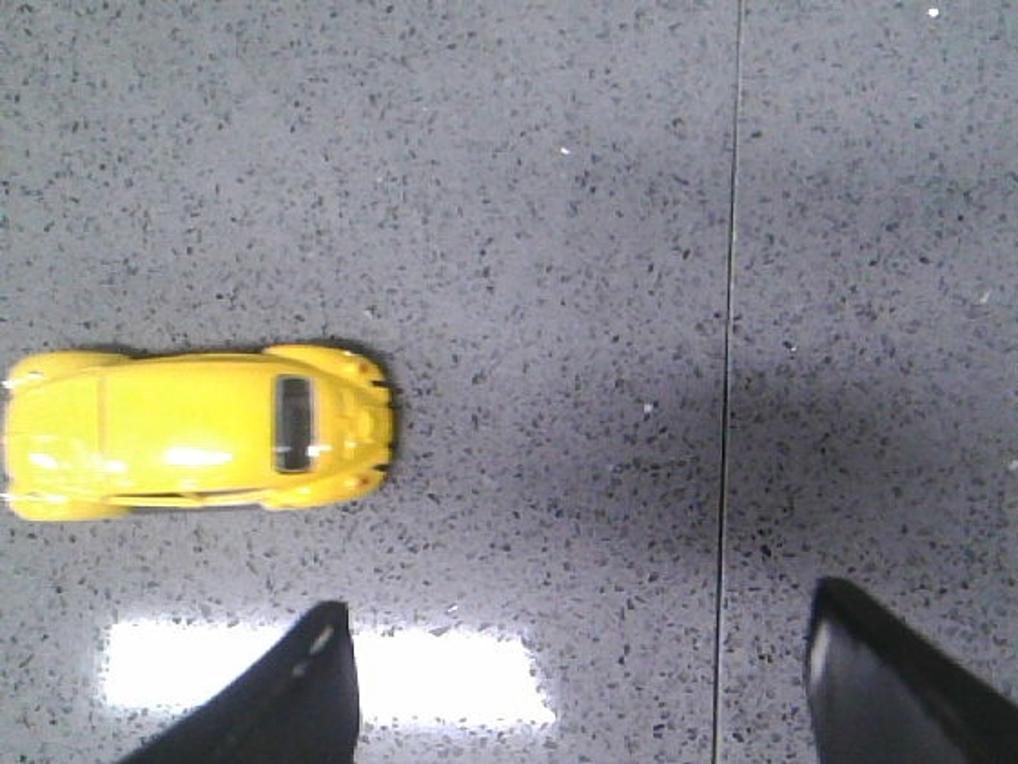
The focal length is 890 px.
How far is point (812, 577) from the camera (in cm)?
27.1
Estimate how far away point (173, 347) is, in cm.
27.1
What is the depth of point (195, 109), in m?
0.28
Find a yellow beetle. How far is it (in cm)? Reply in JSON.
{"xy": [280, 427], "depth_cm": 24.5}
